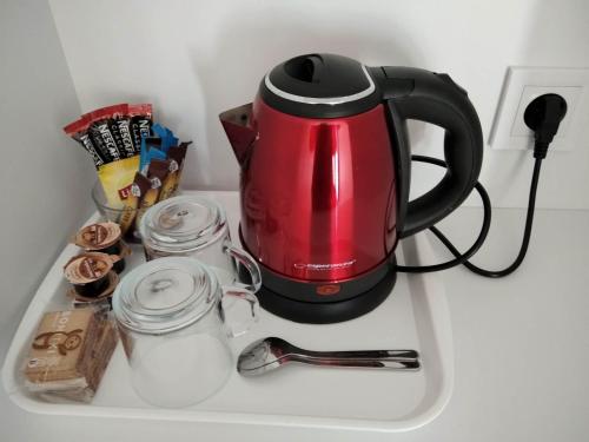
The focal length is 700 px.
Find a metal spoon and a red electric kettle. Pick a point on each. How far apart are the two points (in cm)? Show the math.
Metal spoon: pixel (286, 354), depth ≈ 54.7 cm
Red electric kettle: pixel (341, 177), depth ≈ 50.4 cm
Gap across the image ≈ 14.1 cm
Depth gap = 54.7 − 50.4 = 4.3 cm
Distance = √(gap across the image² + depth gap²) = √(14.1² + 4.3²) = 14.7 cm
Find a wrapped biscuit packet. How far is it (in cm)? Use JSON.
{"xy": [70, 354], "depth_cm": 51.6}
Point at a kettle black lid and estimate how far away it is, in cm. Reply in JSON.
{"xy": [319, 86], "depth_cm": 49.4}
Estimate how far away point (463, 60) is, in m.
0.62
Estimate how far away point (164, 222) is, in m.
0.56
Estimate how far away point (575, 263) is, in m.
0.64
